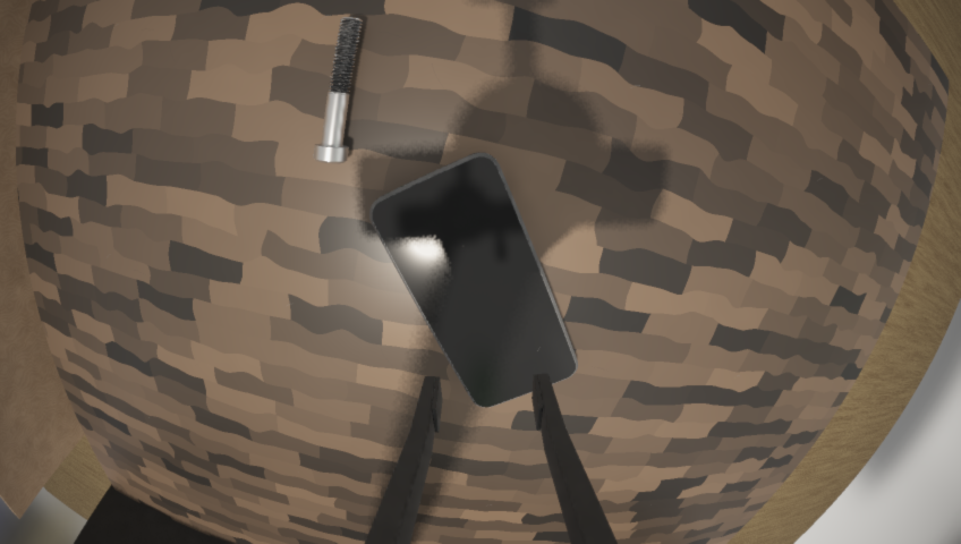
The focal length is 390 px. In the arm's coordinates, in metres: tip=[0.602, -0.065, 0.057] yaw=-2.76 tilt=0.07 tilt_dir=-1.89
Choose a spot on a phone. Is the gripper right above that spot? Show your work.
Phone: at (476, 278)
Going straight down, the gripper lands at: (478, 300)
Offset right in the image ~ -0.001 m
Offset up in the image ~ 0.013 m
Image right, in the arm's axes = (cos(yaw), sin(yaw)) = (cos(-2.76), sin(-2.76)) = (-0.928, -0.372)
Image up, in the arm's axes = (-sin(yaw), cos(yaw)) = (0.372, -0.928)
Move = offset right * image right + offset up * image up = -0.001 * (-0.928, -0.372) + 0.013 * (0.372, -0.928) = (0.006, -0.012) m
New position = tip + move = (0.602, -0.065) + (0.006, -0.012) = (0.608, -0.077) m
Length of the move = sqrt(0.006**2 + (-0.012)**2) = 0.013 m
Lined up (within 0.02 m)? 0.013 < 0.02, so yes
